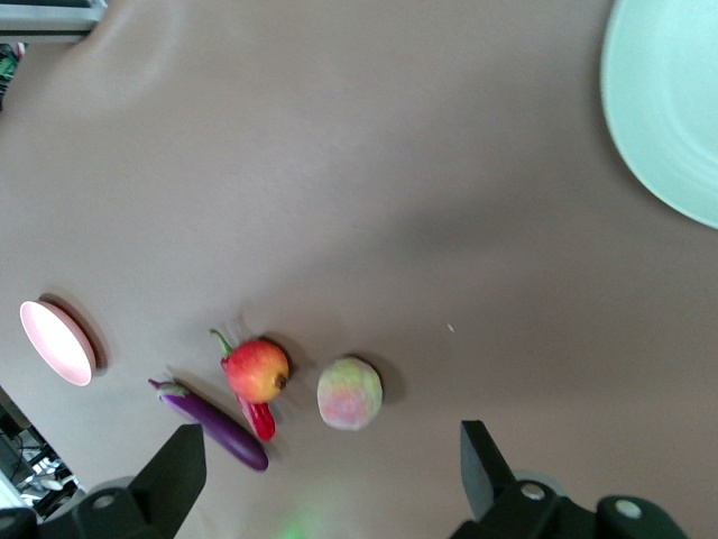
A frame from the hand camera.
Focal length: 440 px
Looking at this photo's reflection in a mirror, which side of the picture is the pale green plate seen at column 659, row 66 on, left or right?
Left
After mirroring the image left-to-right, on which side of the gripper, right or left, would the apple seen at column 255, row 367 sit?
Right
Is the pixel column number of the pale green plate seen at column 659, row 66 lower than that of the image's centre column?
No
